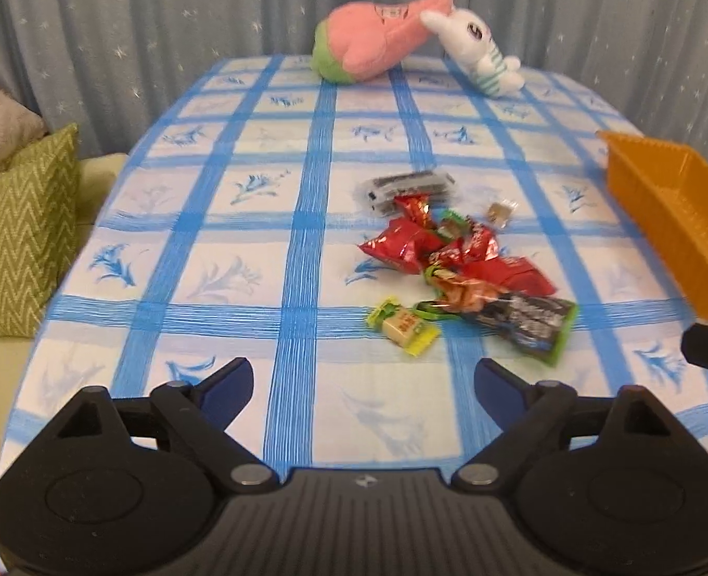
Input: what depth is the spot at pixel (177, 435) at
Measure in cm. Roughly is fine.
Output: The depth is 7 centimeters.
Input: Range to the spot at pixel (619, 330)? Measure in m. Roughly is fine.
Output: Around 0.26 meters.
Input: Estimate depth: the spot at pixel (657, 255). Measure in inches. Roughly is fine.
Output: About 13 inches.
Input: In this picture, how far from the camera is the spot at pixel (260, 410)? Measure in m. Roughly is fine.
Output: Depth: 0.23 meters.
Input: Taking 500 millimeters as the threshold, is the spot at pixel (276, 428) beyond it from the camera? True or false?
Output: false
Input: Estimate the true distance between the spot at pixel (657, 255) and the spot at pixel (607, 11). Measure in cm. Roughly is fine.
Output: Approximately 73 centimeters.
